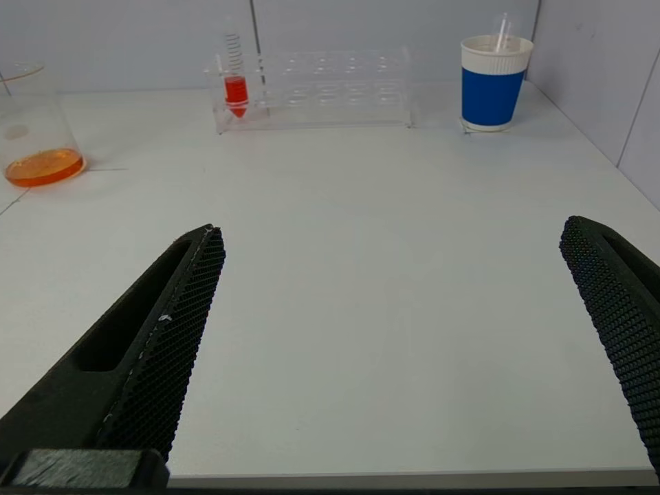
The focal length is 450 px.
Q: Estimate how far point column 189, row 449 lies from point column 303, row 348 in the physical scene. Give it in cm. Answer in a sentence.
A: Between point column 303, row 348 and point column 189, row 449, the distance is 8.3cm.
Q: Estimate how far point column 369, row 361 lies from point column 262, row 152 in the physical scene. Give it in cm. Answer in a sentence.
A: Between point column 262, row 152 and point column 369, row 361, the distance is 31.2cm.
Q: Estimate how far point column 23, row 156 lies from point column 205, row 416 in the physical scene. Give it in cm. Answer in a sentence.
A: Between point column 205, row 416 and point column 23, row 156, the distance is 36.3cm.
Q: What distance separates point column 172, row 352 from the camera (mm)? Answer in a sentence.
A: Measured from the camera, point column 172, row 352 is 92mm away.
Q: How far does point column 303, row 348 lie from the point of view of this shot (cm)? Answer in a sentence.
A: Looking through the camera, point column 303, row 348 is about 27.6cm away.
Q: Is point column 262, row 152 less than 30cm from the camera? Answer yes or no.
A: No.
